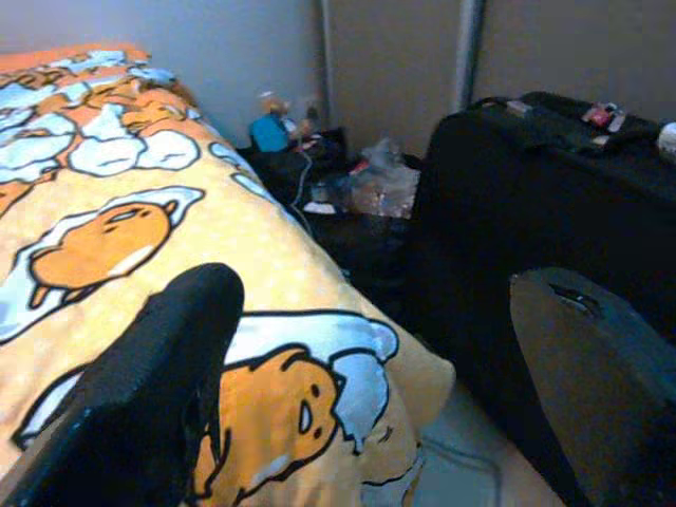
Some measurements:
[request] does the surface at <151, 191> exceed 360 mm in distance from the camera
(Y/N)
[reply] Y
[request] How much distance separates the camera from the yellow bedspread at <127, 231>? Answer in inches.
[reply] 18.4 in
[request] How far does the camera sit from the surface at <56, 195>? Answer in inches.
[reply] 22.0 in
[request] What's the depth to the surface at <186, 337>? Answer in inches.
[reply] 2.8 in
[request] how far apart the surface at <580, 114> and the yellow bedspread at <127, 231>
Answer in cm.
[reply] 69.8 cm
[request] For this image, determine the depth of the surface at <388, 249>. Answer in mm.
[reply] 1024 mm
